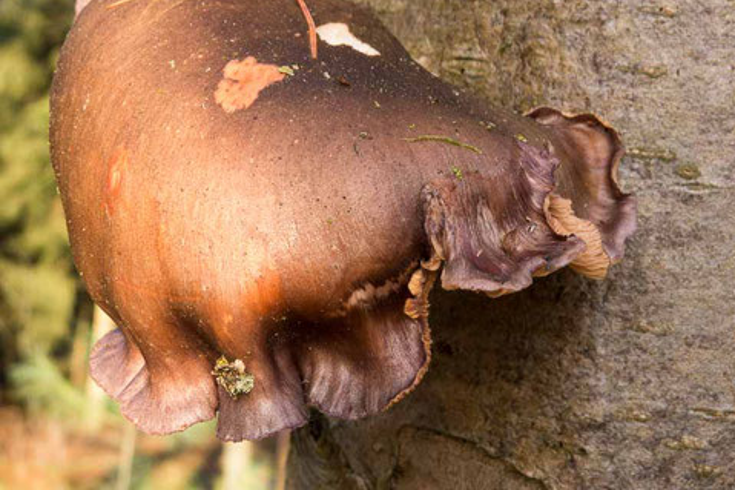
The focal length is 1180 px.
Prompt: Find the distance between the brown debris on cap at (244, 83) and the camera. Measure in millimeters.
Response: approx. 187 millimeters

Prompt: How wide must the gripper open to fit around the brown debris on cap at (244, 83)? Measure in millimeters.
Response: approx. 7 millimeters

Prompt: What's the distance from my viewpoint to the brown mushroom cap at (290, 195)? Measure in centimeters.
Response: approx. 17.6 centimeters

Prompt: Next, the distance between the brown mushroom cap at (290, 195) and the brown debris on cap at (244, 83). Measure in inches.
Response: approx. 0.9 inches

